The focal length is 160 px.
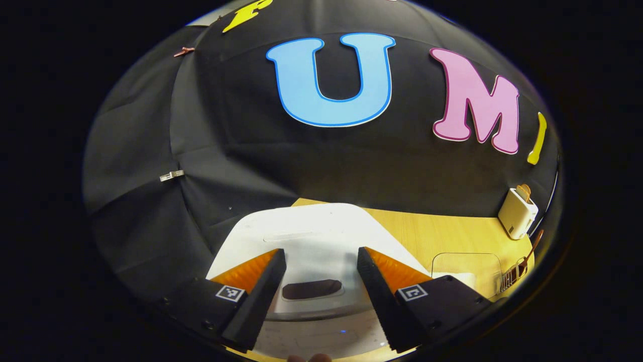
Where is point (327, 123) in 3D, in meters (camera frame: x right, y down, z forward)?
(0.018, -0.173, 0.368)

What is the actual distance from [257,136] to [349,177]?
12.95 inches

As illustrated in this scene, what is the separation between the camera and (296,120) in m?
0.40

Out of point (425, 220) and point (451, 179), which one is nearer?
point (451, 179)

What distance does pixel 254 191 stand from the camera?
630mm

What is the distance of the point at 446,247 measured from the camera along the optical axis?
13.92 inches

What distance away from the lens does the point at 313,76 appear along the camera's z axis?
0.30 metres

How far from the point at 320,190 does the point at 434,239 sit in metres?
0.45

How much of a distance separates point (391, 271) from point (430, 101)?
15.55 inches

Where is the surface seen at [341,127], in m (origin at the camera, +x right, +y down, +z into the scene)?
(0.052, -0.166, 0.379)

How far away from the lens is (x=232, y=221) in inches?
25.39

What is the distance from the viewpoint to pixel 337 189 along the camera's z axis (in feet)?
1.78

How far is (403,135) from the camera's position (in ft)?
1.13

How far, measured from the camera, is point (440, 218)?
0.47 m

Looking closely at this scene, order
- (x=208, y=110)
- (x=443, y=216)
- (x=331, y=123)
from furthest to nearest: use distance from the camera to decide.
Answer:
(x=443, y=216), (x=208, y=110), (x=331, y=123)

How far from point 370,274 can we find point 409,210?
49.7cm

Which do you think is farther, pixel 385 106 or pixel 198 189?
pixel 198 189

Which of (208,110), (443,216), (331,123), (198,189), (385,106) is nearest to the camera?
(385,106)

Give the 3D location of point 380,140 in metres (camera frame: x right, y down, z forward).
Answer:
(0.151, -0.131, 0.374)

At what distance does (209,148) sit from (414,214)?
0.85 metres

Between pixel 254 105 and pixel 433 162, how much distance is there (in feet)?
1.78

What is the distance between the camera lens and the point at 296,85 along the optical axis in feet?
1.07

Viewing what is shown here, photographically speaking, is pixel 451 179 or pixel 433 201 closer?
pixel 451 179
